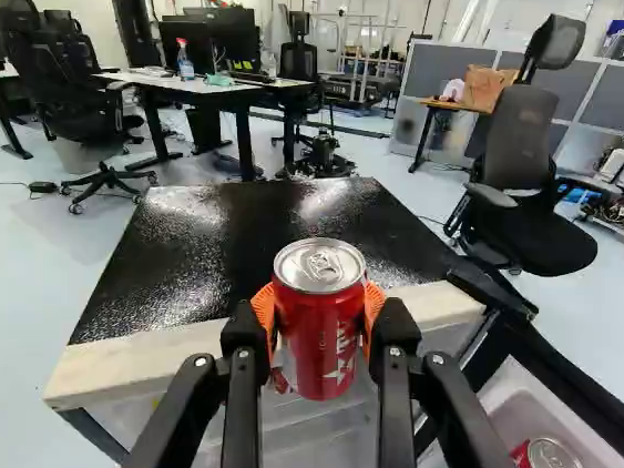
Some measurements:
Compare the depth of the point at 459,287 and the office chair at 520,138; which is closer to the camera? the point at 459,287
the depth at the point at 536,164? approx. 1.25 m
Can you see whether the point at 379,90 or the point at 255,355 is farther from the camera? the point at 379,90
